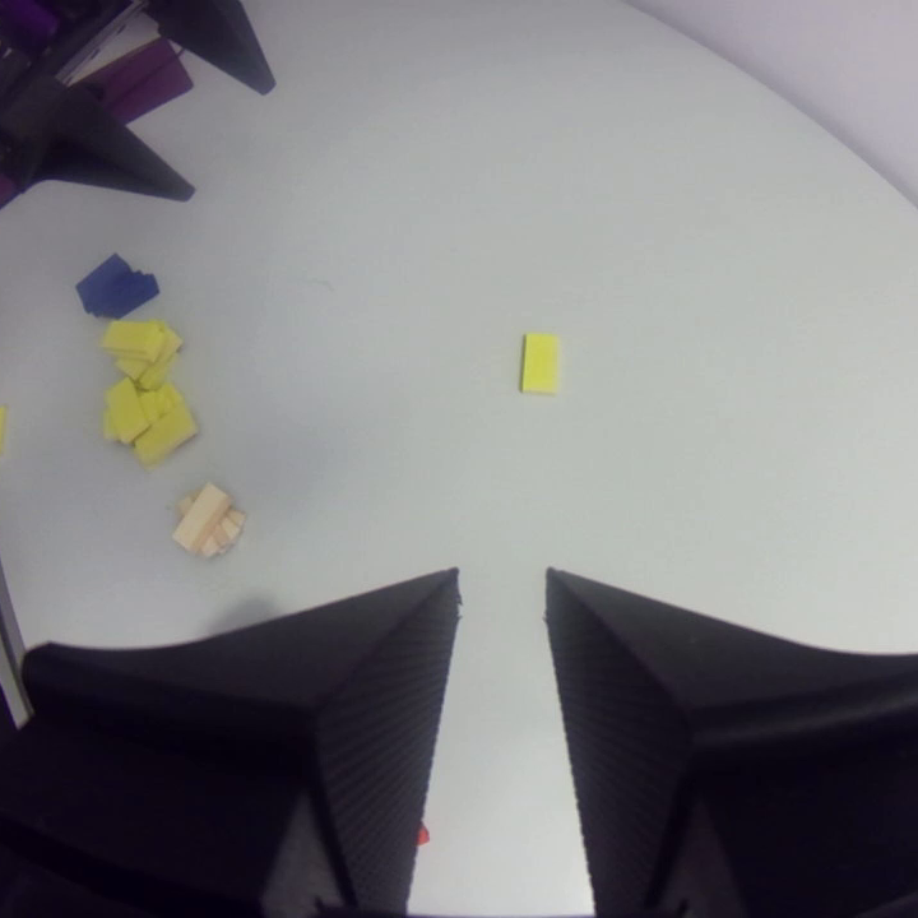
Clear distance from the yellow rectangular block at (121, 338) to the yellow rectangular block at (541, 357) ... 23.1 centimeters
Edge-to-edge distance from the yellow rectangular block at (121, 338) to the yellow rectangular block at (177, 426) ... 3.2 centimeters
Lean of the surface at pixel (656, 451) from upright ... 90°
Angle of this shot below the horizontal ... 67°
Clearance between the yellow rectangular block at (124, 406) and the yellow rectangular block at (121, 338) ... 1.6 centimeters
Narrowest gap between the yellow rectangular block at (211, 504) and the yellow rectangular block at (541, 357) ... 18.5 centimeters
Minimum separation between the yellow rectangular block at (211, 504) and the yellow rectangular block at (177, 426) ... 4.0 centimeters
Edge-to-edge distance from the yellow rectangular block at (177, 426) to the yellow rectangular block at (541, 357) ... 20.5 centimeters
